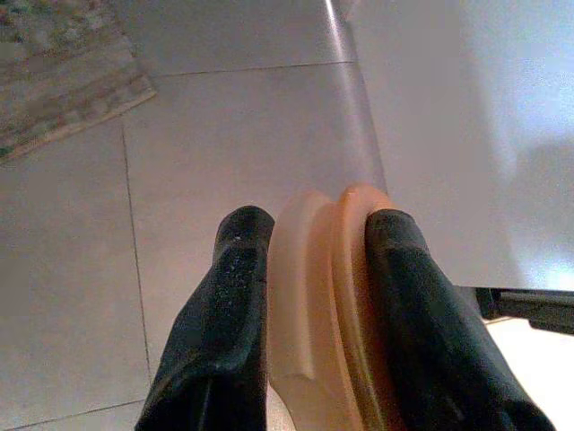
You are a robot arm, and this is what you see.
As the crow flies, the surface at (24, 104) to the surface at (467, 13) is 73 cm.
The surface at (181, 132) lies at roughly 70 cm from the camera.
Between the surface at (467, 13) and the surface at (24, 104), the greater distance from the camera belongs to the surface at (24, 104).
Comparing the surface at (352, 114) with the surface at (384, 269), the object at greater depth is the surface at (352, 114).
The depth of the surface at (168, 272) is 65 cm.
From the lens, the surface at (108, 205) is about 66 cm away.
